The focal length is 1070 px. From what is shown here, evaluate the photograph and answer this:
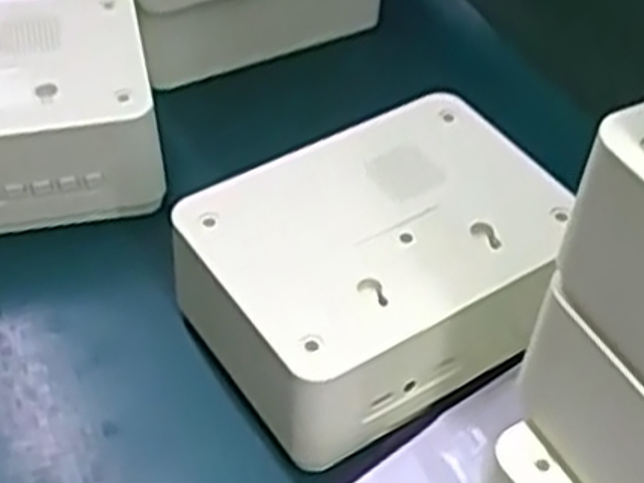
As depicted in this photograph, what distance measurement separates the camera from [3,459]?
15.71 inches

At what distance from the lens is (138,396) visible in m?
0.419

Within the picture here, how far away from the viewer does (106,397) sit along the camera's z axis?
0.419 m

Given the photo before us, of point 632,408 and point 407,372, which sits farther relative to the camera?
point 407,372

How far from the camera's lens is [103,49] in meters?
0.458

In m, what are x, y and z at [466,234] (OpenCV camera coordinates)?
(0.055, -0.003, 0.405)

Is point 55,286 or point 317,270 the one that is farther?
point 55,286

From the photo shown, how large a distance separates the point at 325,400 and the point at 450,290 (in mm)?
61

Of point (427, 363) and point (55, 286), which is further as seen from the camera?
point (55, 286)

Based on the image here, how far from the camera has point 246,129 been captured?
1.918ft

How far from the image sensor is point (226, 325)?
0.407m

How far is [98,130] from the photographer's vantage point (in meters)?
0.447

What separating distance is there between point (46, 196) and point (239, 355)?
12.5cm

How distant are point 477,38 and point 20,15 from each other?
0.897 ft

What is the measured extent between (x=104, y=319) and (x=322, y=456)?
11.9cm

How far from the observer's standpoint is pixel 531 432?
1.122 feet

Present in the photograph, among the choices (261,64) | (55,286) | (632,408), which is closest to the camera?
(632,408)

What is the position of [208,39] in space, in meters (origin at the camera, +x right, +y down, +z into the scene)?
(-0.056, -0.100, 0.534)

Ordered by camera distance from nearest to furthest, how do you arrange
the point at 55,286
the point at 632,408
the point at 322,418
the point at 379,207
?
the point at 632,408 < the point at 322,418 < the point at 379,207 < the point at 55,286

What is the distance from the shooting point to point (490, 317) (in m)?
0.394

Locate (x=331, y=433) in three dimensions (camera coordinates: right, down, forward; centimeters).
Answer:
(0.3, 6.8, 38.2)

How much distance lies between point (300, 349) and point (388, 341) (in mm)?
31

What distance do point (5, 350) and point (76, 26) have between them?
0.157 m
